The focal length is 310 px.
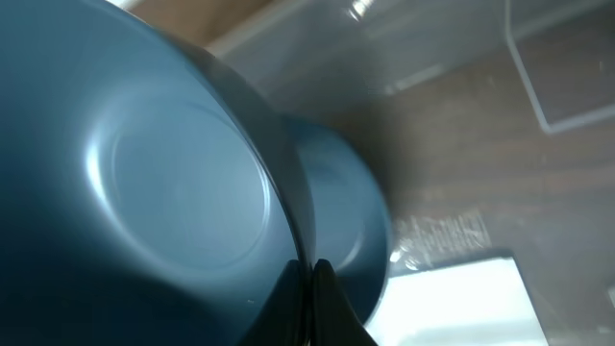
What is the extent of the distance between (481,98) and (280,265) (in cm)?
17.9

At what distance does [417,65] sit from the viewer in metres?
0.234

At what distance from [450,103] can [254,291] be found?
0.183 m

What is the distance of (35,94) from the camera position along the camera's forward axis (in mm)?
127

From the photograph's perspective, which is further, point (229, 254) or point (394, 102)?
point (394, 102)

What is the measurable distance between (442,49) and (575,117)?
0.094 m

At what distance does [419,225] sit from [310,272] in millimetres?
174

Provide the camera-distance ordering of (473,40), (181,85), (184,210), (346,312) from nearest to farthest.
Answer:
(346,312) → (181,85) → (184,210) → (473,40)

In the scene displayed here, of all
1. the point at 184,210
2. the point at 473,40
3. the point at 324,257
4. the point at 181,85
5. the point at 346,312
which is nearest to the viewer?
the point at 346,312

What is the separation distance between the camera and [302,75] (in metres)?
0.279

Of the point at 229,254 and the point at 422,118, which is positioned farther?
the point at 422,118

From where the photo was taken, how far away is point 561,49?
19.4cm

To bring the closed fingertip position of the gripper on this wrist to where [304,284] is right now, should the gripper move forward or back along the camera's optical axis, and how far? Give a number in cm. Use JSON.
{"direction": "back", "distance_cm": 1.8}

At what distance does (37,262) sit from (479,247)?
10.09 inches

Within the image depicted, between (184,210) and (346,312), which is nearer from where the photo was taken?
(346,312)

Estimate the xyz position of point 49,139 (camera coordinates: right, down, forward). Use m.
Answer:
(-0.115, -0.014, 0.138)

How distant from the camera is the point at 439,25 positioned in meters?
0.227

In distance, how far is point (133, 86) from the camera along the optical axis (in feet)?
0.428

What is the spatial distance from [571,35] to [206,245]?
0.249 meters

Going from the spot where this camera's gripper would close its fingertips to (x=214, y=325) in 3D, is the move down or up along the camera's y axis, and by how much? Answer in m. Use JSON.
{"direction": "down", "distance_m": 0.038}

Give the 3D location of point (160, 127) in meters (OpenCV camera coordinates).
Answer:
(-0.064, -0.020, 0.137)

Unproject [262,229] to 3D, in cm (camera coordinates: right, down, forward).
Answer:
(-1.9, 2.6, 14.3)

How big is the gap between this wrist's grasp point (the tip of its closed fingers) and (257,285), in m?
0.059

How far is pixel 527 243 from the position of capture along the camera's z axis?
0.204 m

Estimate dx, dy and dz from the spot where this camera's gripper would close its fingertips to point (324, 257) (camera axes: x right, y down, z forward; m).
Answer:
(0.016, 0.036, 0.164)

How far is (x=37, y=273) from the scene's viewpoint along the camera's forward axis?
0.461 ft

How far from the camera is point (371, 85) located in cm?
25.1
